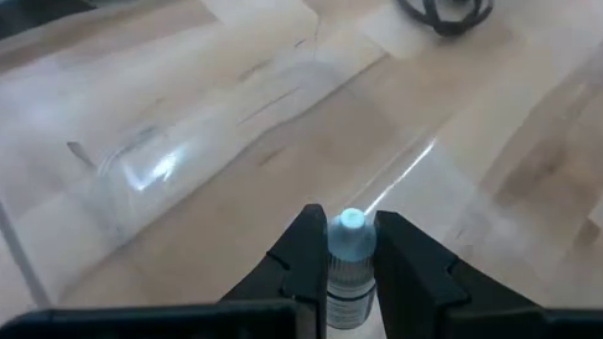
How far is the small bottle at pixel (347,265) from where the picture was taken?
The distance from the camera to the small bottle at pixel (347,265) is 9.9 cm.
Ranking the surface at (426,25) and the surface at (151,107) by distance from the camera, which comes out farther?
Checking the surface at (426,25) against the surface at (151,107), the farther from the camera turns out to be the surface at (426,25).
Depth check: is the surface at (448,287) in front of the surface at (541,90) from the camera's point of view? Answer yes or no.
Yes
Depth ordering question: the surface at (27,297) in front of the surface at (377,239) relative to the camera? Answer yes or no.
No
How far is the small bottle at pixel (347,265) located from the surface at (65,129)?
The vector from the small bottle at pixel (347,265) to the surface at (65,129) has a length of 15.3 cm.
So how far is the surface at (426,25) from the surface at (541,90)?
The surface at (426,25) and the surface at (541,90) are 8.4 cm apart.
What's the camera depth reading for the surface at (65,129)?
From where the picture was taken, the surface at (65,129) is about 18.6 cm away.
